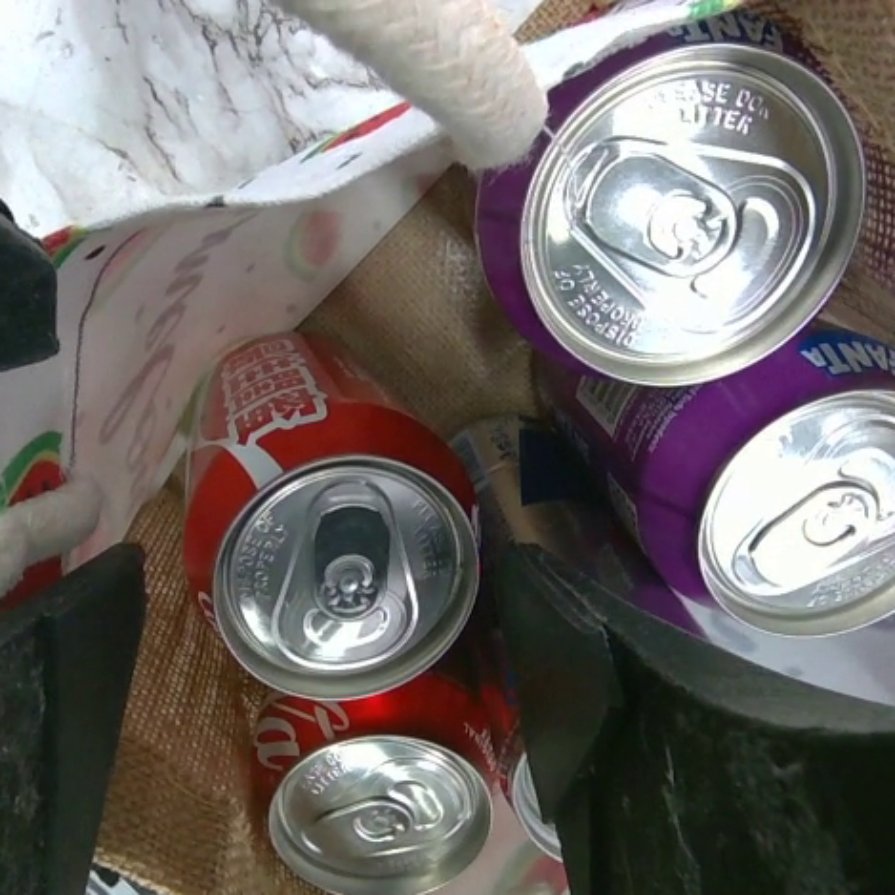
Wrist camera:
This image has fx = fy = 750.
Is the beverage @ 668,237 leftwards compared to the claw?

no

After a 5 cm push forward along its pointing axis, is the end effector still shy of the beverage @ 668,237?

no

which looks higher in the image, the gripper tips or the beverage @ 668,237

the beverage @ 668,237

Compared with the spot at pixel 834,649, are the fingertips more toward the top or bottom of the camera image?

top

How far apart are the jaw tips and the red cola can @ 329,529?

0.005 m

